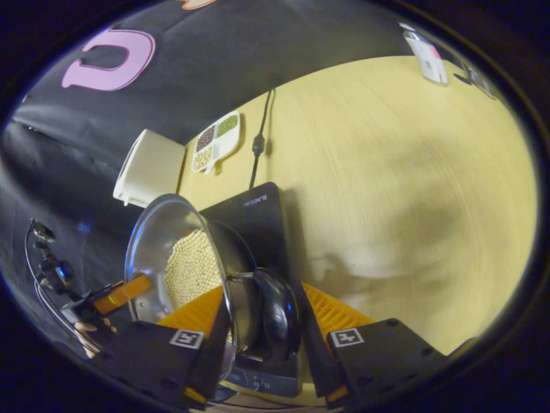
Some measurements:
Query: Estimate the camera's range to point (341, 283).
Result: 182 millimeters
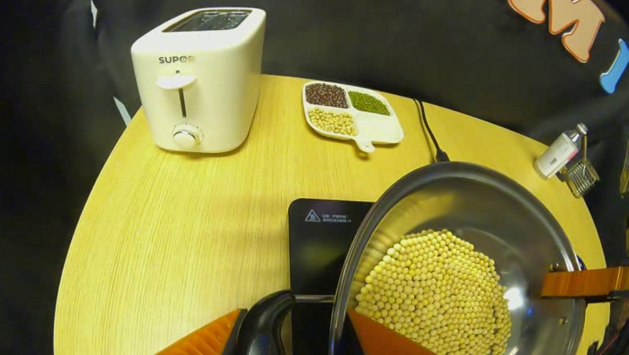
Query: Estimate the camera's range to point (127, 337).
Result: 152 millimeters
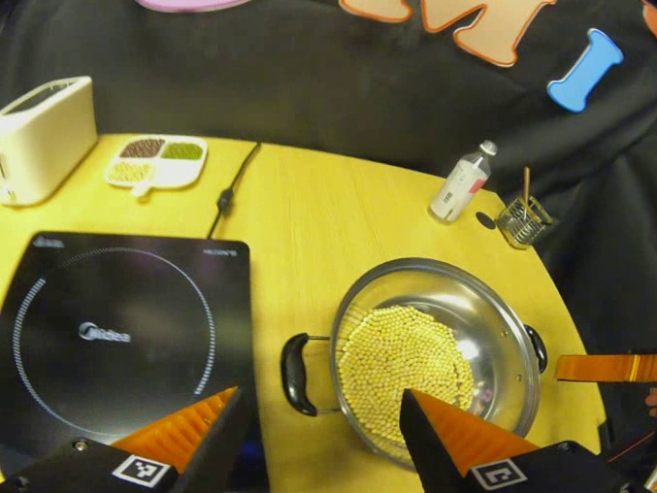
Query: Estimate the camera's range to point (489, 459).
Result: 69 millimeters
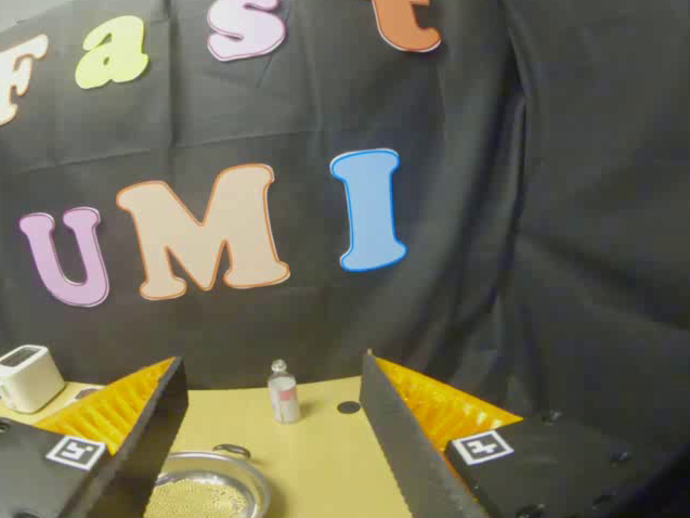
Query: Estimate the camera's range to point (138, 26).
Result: 558 millimeters
